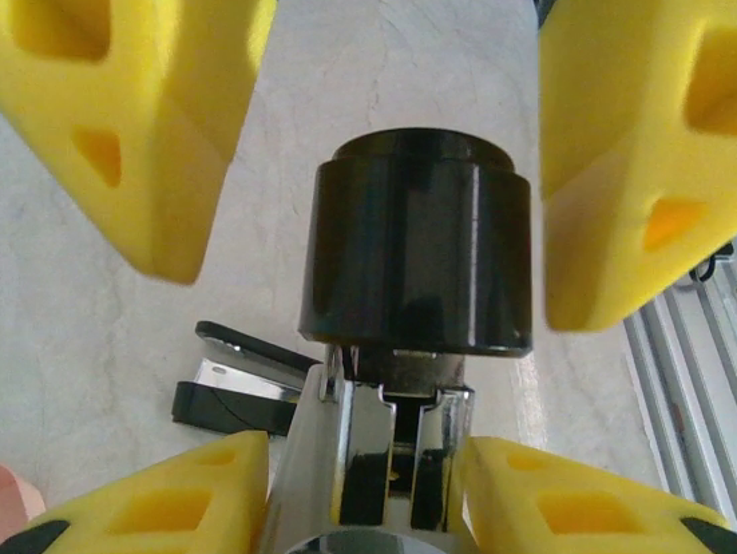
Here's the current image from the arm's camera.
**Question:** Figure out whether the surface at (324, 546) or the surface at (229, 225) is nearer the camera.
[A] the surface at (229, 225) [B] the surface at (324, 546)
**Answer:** B

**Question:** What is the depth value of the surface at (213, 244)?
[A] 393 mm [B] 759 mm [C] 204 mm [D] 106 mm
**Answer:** A

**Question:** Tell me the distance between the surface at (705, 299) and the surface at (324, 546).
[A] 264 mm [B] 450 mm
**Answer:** B

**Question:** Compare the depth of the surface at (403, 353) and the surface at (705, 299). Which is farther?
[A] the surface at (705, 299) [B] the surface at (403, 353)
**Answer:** A

